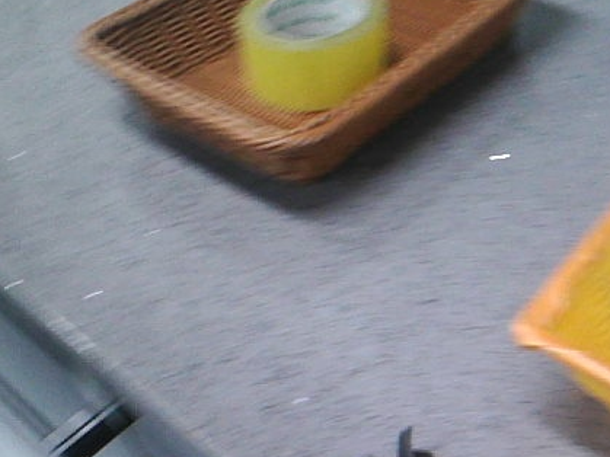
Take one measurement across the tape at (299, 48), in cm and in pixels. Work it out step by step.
Actual span: about 10.9 cm
Opposite edges: (240, 47), (387, 47)
Span in pixels = 387 - 240 = 147 px
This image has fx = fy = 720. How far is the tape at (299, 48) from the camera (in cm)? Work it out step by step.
Depth = focal length * actual span / span in pixels = 720 * 10.9 / 147 = 53.4 cm
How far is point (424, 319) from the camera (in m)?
0.42
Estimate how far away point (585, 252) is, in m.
0.34
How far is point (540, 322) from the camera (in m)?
0.31
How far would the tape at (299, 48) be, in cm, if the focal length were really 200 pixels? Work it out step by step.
Depth = focal length * actual span / span in pixels = 200 * 10.9 / 147 = 14.8 cm
